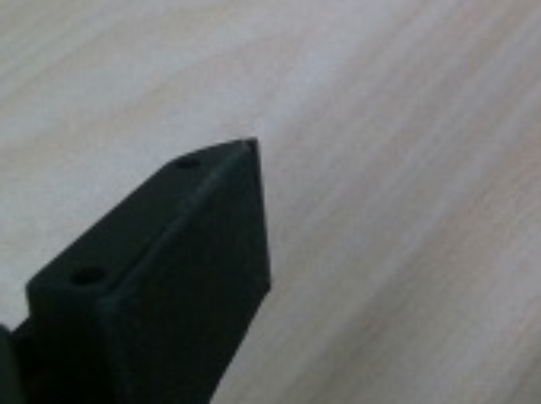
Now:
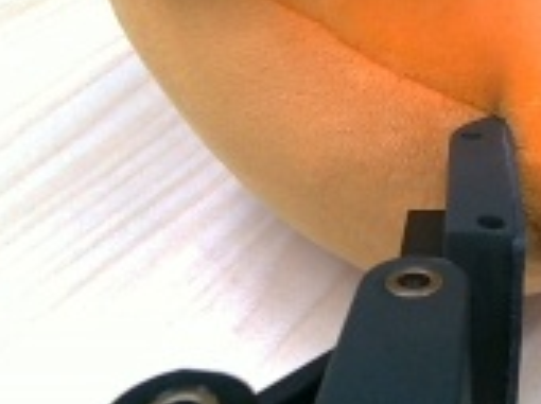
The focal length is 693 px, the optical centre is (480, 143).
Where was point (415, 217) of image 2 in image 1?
on the gripper
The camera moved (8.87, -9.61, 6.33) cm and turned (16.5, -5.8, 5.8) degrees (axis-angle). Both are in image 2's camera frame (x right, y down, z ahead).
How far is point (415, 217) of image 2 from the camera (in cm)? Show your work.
Match in image 1: it moves with the camera, so can't triangulate
Depth by eye ~ 9.1 cm
